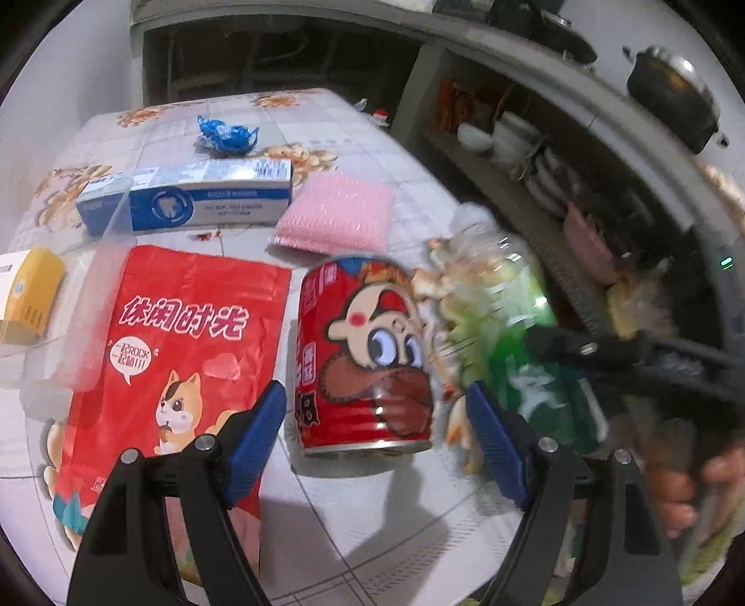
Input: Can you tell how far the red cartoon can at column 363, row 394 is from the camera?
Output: I'd estimate 10.0cm.
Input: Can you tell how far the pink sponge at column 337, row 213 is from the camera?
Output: I'd estimate 19.8cm.
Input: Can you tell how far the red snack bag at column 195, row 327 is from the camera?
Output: I'd estimate 15.1cm.
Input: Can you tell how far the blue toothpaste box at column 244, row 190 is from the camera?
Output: I'd estimate 18.3cm.
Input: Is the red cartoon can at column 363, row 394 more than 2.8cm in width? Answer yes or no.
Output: yes
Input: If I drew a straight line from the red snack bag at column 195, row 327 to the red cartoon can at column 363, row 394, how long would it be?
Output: Best guess: 11.9cm.
